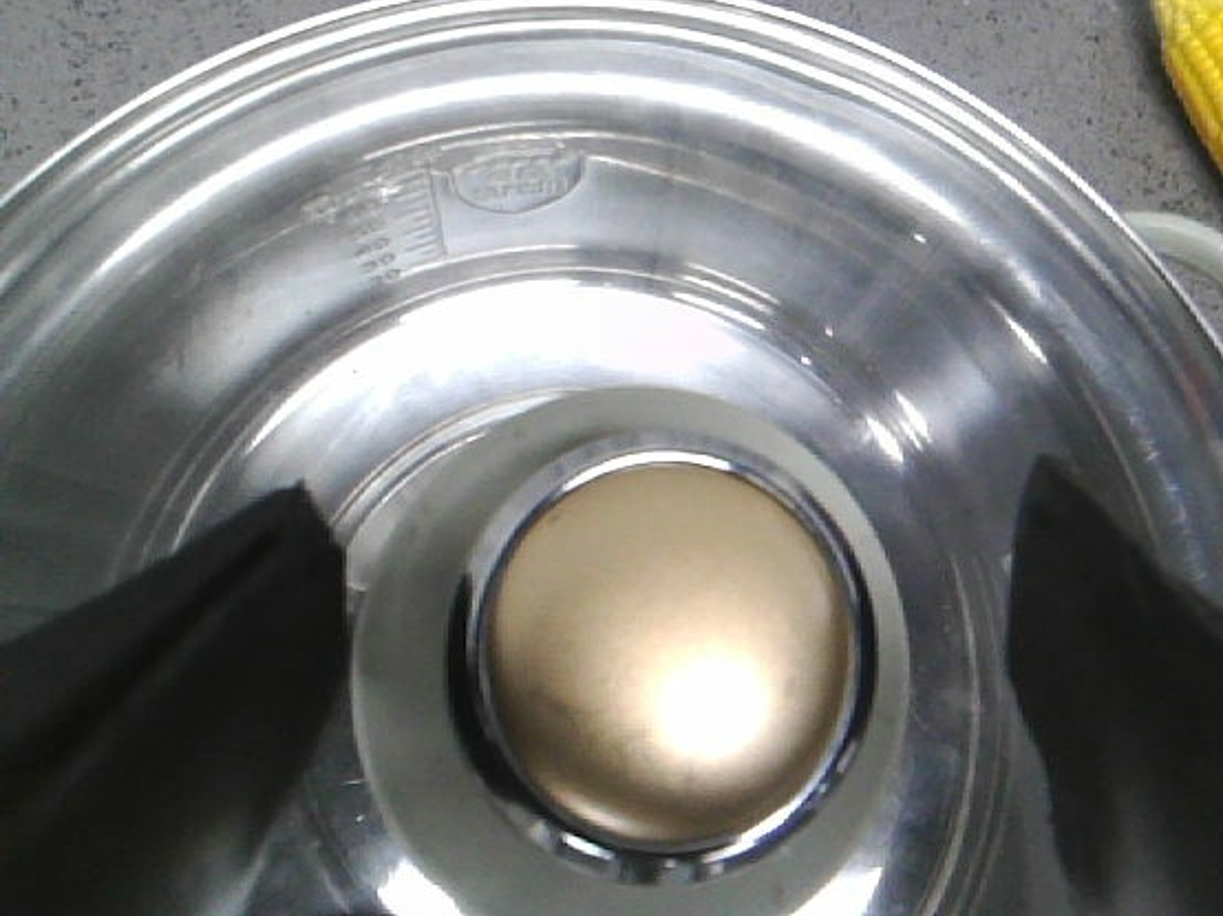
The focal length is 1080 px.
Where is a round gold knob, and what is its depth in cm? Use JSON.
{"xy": [674, 634], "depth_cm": 11.1}
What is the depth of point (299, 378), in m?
0.231
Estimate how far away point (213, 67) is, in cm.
17.9
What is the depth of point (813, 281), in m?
0.236
